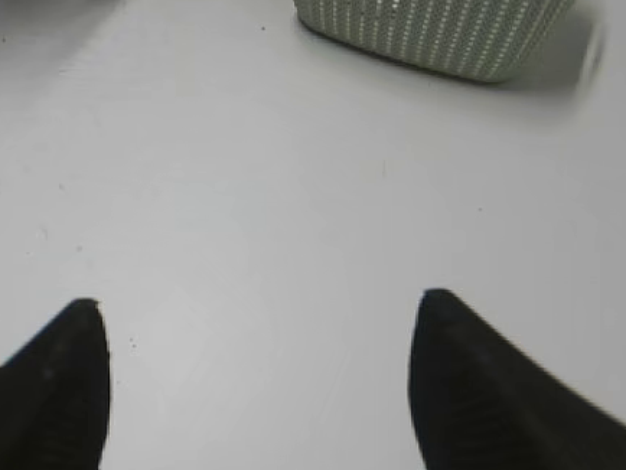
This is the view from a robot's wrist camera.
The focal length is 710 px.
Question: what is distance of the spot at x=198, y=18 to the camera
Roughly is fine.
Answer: From the lens, the spot at x=198, y=18 is about 52cm away.

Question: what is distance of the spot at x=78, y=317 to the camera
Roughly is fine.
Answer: From the lens, the spot at x=78, y=317 is about 11cm away.

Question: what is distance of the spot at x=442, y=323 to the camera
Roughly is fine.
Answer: From the lens, the spot at x=442, y=323 is about 11cm away.

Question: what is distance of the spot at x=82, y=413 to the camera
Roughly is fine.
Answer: From the lens, the spot at x=82, y=413 is about 10cm away.

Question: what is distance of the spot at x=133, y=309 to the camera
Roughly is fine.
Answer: From the lens, the spot at x=133, y=309 is about 37cm away.

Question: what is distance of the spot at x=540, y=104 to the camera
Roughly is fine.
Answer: From the lens, the spot at x=540, y=104 is about 49cm away.

